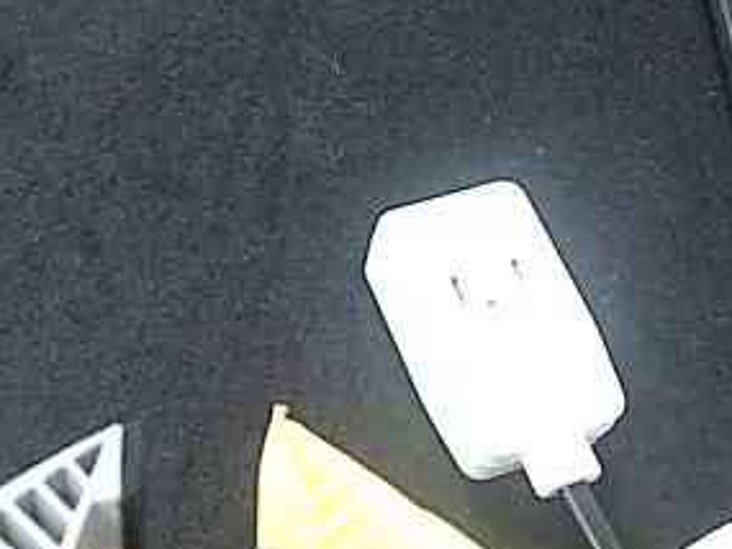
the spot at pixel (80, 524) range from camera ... 11.1cm
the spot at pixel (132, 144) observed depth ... 23.8cm
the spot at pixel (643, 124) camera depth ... 25.8cm
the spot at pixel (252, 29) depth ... 25.6cm
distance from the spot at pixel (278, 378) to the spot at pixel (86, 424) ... 3.7cm
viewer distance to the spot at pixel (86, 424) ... 21.0cm
